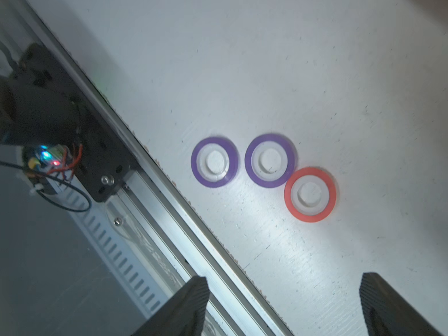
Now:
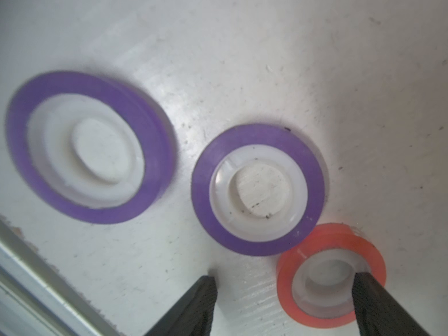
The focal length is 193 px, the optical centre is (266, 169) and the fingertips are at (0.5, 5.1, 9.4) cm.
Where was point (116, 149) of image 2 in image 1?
[220, 160]
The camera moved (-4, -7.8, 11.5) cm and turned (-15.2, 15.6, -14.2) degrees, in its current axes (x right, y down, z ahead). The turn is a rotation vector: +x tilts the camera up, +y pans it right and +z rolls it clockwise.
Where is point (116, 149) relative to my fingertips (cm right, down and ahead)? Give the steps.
In image 1: (220, 160)
Lens distortion: small
Corrected for the turn = (220, 160) rotated by (15.2, -15.6, 14.2) degrees = (166, 82)
Disparity in y = 82 - 149 = -67 px
Pixels from centre = 82 - 169 = -87 px
Depth = (focal length × move down - pixels from centre × move ahead) / disparity = (193 × (-7.8) - (-87) × 11.5) / (-67) = (-1505.4 - (-1000.5)) / (-67) = -504.9 / (-67) = 7.5 cm
Right of the camera = (x - centre x) × depth / focal length = (116 - 266) × 7.5 / 193 = -5.8 cm
Down from the camera = (y - centre y) × depth / focal length = (149 - 169) × 7.5 / 193 = -0.8 cm
Offset = (right, down, depth) - fingertips = (-5.8, -0.8, 7.5) - (0.5, 5.1, 9.4) = (-6.3, -5.9, -1.9) cm
Between the fingers? no
